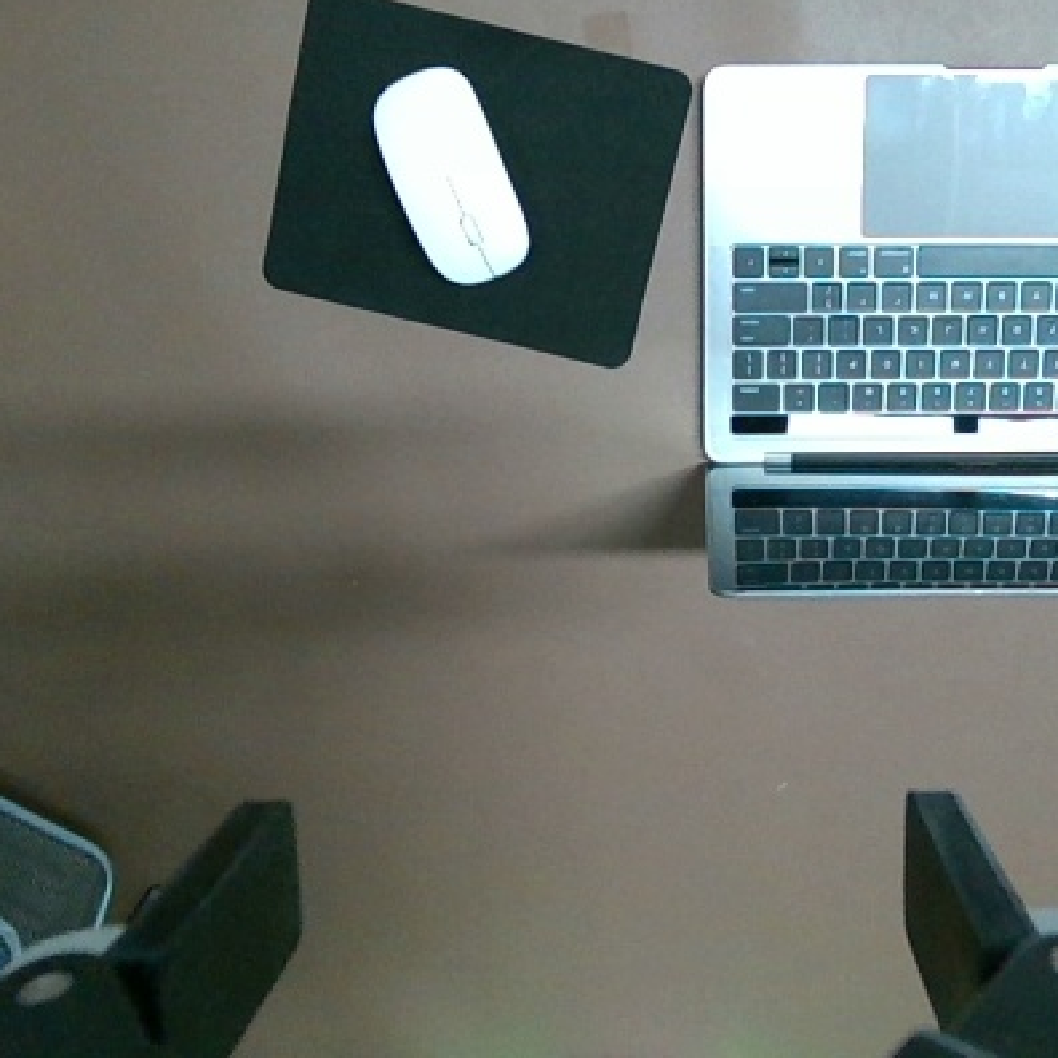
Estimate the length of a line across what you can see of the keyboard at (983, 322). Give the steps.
Actual span ≈ 9.0 cm
Endpoints: (983, 246), (985, 412)
Span in the image = √((985 - 983)² + (412 - 246)²) = 166 px
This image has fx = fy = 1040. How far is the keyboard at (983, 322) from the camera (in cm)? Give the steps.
Depth = focal length · actual span / span in the image = 1040 · 9.0 / 166 = 56.4 cm
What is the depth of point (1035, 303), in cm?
55.6
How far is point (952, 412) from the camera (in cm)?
56.9
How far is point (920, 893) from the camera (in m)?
0.14
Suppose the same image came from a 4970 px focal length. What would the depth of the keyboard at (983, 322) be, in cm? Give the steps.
Depth = focal length · actual span / span in the image = 4970 · 9.0 / 166 = 269.5 cm
